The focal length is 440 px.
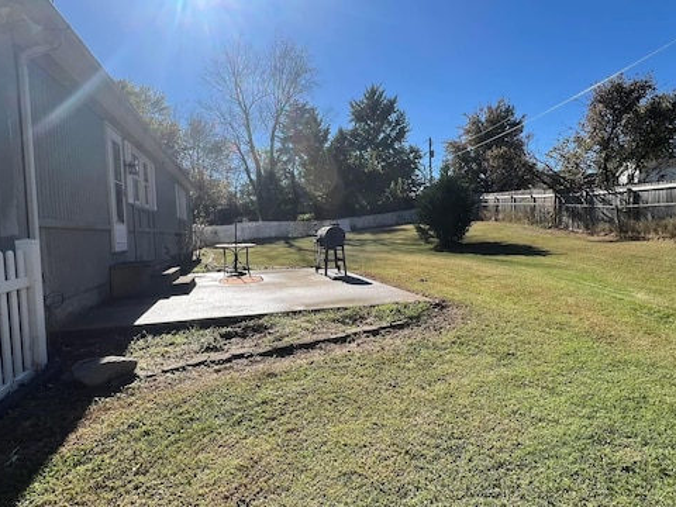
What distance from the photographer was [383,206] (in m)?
34.0

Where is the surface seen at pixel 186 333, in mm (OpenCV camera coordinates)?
(-1450, 764, 4334)

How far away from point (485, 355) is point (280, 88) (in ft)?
100

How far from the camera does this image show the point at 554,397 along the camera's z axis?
2690mm

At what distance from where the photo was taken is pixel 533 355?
348cm

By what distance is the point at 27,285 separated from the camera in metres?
3.26

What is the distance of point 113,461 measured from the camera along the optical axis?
7.34ft

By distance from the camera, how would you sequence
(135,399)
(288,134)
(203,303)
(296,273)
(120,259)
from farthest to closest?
1. (288,134)
2. (296,273)
3. (120,259)
4. (203,303)
5. (135,399)

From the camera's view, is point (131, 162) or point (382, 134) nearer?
point (131, 162)

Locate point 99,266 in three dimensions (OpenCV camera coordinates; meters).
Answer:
(-3.16, 0.17, 6.06)

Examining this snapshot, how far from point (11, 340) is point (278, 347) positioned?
185cm

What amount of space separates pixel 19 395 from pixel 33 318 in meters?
0.60

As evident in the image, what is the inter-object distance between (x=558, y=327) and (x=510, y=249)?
9.75 m

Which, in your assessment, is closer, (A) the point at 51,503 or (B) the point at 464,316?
(A) the point at 51,503

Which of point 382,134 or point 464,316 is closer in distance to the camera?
point 464,316

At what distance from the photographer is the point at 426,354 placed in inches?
144

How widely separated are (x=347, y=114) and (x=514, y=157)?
822 inches

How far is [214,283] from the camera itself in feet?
24.9

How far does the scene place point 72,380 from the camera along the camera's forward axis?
325 centimetres

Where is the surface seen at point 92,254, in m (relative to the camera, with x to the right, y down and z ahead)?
(-3.14, 0.01, 5.85)

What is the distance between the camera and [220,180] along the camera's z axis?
37683 millimetres

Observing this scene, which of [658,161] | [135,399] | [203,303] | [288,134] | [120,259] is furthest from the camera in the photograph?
[288,134]

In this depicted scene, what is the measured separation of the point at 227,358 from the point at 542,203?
18.3m
